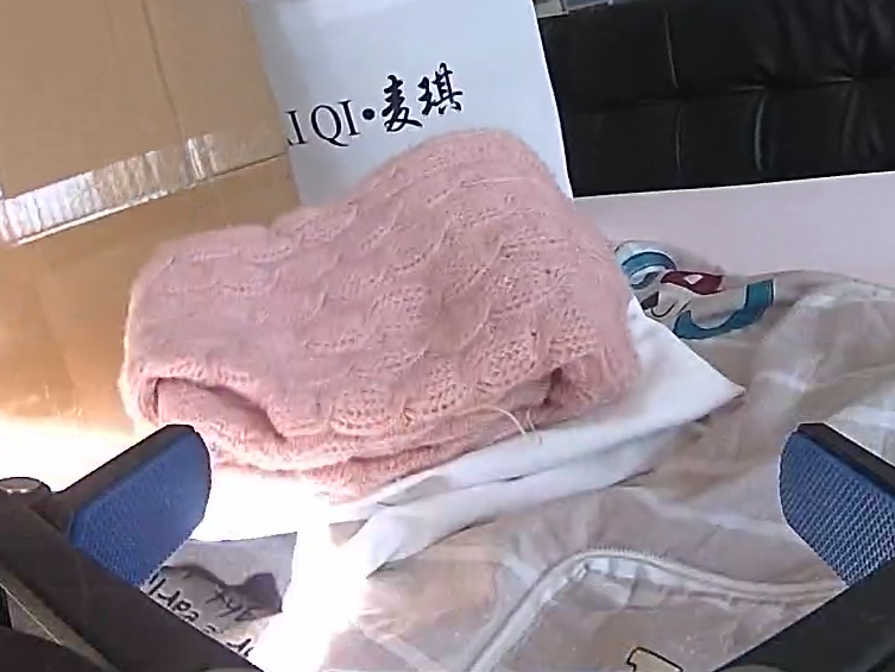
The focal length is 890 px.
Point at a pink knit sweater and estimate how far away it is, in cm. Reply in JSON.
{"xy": [371, 338], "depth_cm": 32.7}
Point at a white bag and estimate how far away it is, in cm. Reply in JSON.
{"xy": [390, 42], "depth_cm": 62.7}
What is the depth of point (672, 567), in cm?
25.9
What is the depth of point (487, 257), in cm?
32.9
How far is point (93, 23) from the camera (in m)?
0.463
